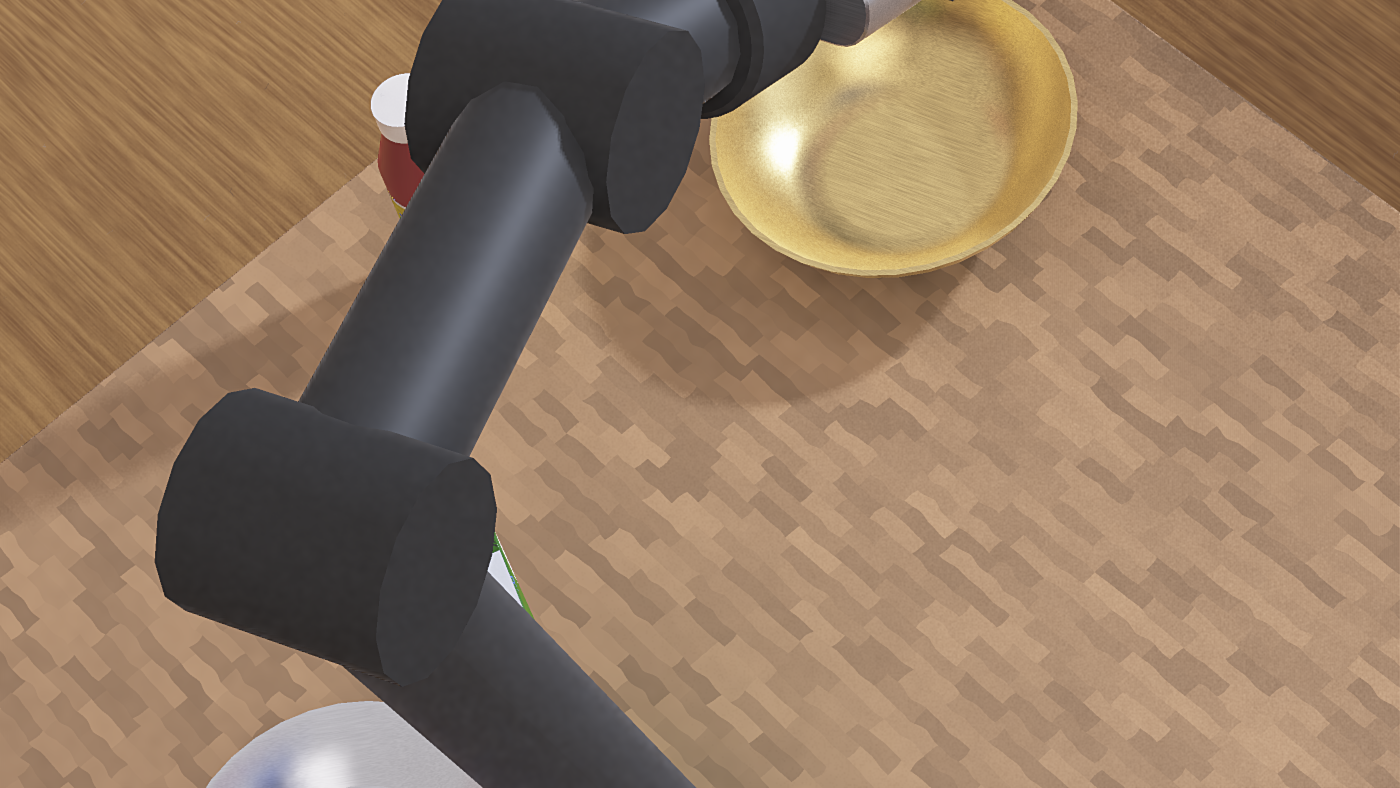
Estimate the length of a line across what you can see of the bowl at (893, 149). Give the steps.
True size ≈ 17.2 cm
Endpoints: (735, 213), (1072, 78)
Size in the image = sqrt((1072 - 735)^2 + (213 - 78)^2) = 363 px
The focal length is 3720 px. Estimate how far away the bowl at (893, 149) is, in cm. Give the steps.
Depth = focal length * true size / size in the image = 3720 * 17.2 / 363 = 176.3 cm
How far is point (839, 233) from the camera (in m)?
1.77
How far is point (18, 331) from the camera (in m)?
2.74
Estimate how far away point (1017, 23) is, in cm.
178.0
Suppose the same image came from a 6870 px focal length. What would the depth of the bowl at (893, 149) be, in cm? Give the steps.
Depth = focal length * true size / size in the image = 6870 * 17.2 / 363 = 325.5 cm
